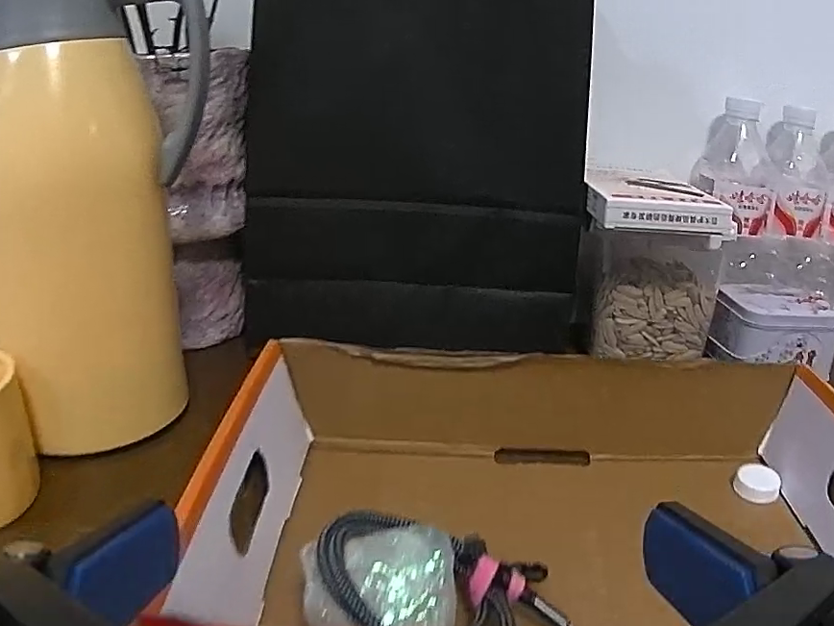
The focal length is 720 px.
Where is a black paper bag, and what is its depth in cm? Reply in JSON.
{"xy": [423, 136], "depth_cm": 51.0}
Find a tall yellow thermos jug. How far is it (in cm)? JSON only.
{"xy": [72, 241], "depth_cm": 37.3}
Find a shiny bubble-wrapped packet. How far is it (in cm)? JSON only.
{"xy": [384, 588], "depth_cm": 25.5}
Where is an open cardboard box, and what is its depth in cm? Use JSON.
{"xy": [538, 405], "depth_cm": 42.2}
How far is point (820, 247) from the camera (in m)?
0.59
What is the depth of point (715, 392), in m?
0.41
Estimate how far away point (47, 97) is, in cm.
34.8
